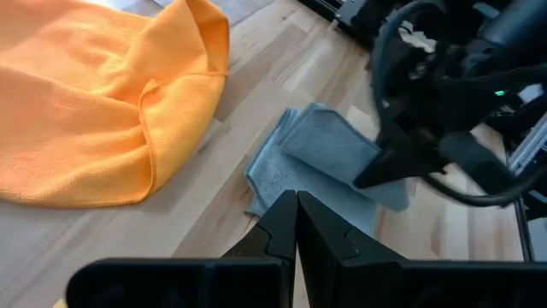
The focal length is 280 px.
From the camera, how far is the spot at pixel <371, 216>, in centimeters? about 32.4 cm
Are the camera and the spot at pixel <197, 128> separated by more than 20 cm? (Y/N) Y
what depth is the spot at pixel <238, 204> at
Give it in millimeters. about 276 mm
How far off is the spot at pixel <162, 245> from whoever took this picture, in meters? about 0.231 m
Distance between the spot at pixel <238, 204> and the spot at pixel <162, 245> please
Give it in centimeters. about 7.8 cm
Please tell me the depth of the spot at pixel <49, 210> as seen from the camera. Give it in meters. about 0.216 m
